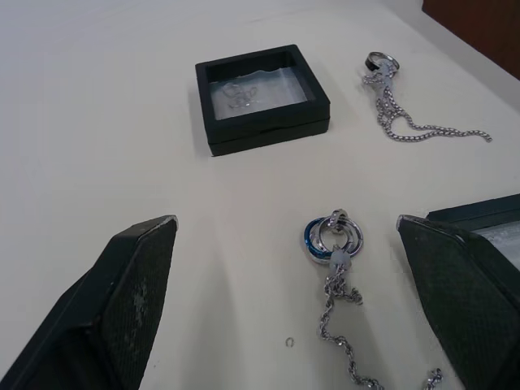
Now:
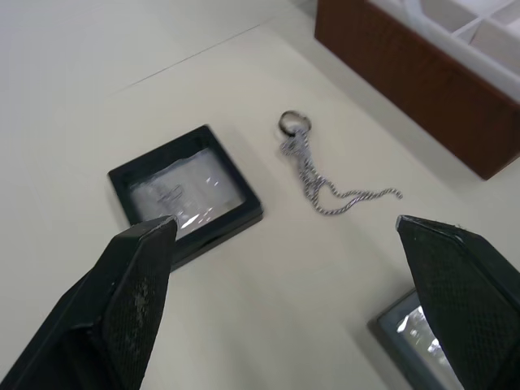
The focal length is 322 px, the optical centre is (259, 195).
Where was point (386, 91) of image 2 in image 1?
[493, 48]
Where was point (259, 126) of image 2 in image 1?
[345, 65]
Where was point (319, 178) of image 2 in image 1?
[396, 107]
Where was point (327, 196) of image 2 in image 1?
[402, 125]
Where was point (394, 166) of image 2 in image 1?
[488, 114]
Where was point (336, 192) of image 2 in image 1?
[413, 124]
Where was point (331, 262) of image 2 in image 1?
[392, 178]
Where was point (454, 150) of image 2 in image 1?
out of view
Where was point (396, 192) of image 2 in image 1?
[484, 135]
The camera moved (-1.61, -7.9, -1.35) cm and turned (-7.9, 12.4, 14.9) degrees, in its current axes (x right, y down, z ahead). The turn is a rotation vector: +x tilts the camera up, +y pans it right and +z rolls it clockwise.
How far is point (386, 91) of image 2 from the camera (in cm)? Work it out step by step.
Same point in image 1: (493, 48)
Lens distortion: small
Without the rotation = (493, 48) rotated by (7.9, -12.4, -14.9) degrees = (367, -35)
Disparity in y = -35 - 91 = -126 px
Pixels from centre = -35 - 195 = -230 px
Depth = (focal length * move down - pixels from centre * move ahead) / disparity = (322 * (-7.9) - (-230) * (-1.35)) / (-126) = (-2543.8 - 310.5) / (-126) = -2854.3 / (-126) = 22.7 cm
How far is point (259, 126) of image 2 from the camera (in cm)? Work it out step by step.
Same point in image 1: (345, 65)
Lens distortion: small
Without the rotation = (345, 65) rotated by (7.9, -12.4, -14.9) degrees = (234, 4)
Disparity in y = 4 - 126 = -122 px
Pixels from centre = 4 - 195 = -191 px
Depth = (focal length * move down - pixels from centre * move ahead) / disparity = (322 * (-7.9) - (-191) * (-1.35)) / (-122) = (-2543.8 - 257.85) / (-122) = -2801.65 / (-122) = 23.0 cm
